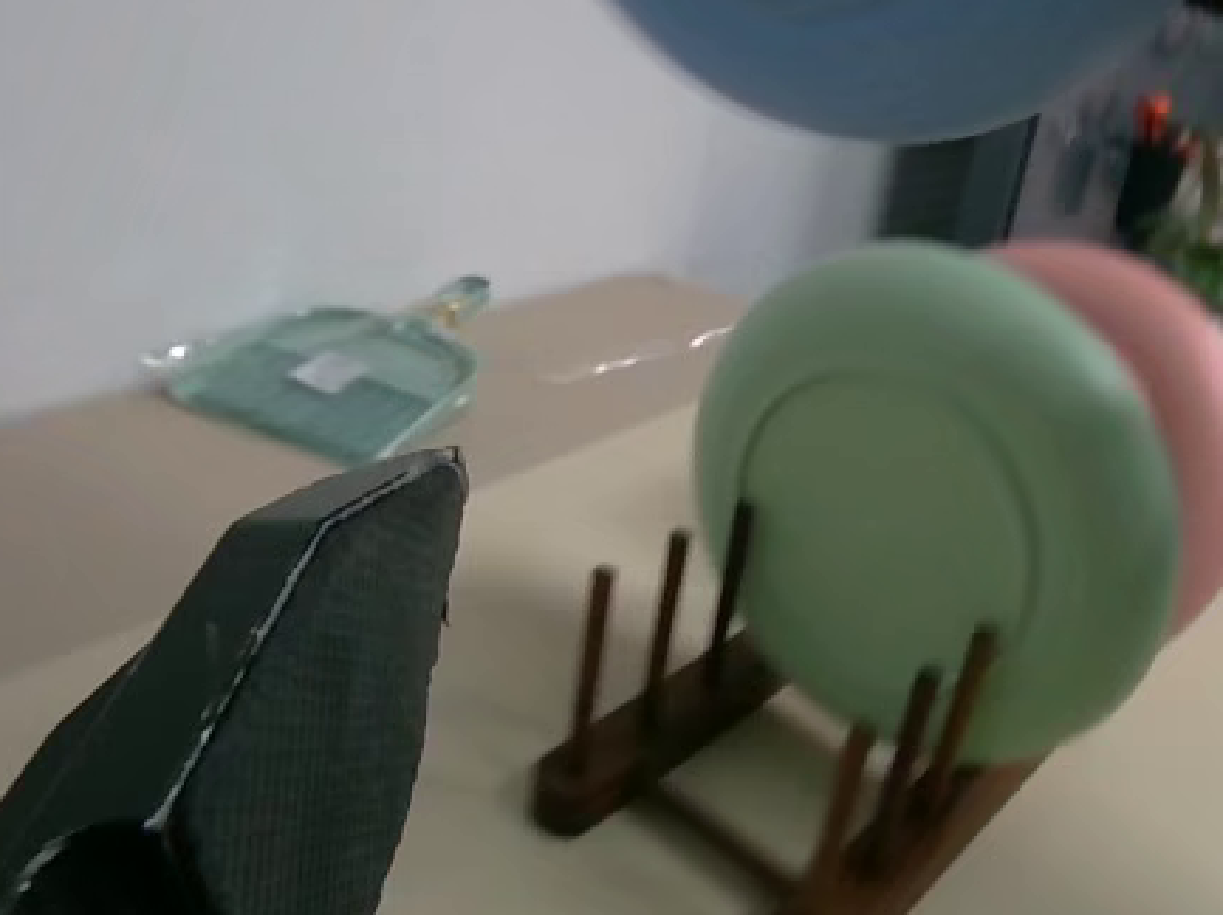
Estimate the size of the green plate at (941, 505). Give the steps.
True size: about 17.6 cm
Edge pixels: (822, 266), (1059, 740)
Size in the image = sqrt((1059 - 822)^2 + (740 - 266)^2) = 530 px
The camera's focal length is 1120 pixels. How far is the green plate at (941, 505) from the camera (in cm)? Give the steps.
Distance = focal length * true size / size in the image = 1120 * 17.6 / 530 = 37.2 cm
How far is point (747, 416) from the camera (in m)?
0.400
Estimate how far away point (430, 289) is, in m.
0.784
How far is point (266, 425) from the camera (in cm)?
59.2
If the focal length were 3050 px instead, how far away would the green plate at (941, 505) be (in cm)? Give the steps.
Distance = focal length * true size / size in the image = 3050 * 17.6 / 530 = 101.3 cm
